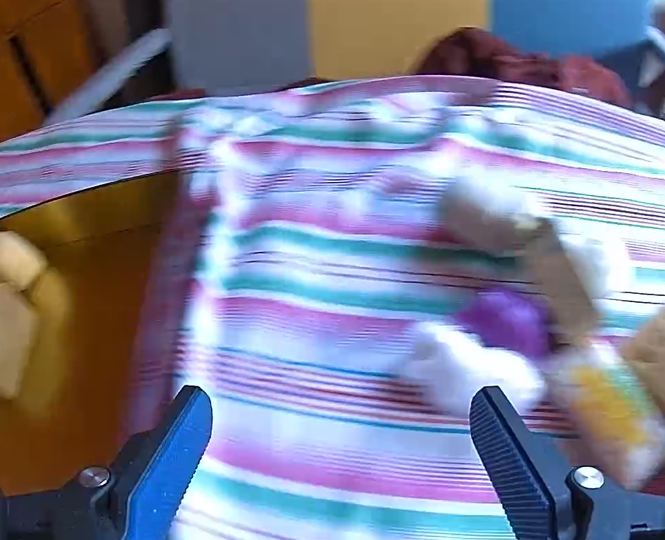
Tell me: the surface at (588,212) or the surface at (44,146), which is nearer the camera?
the surface at (588,212)

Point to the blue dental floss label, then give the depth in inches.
There isn't a blue dental floss label in this view.

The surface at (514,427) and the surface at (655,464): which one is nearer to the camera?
the surface at (514,427)

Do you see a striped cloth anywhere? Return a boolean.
true

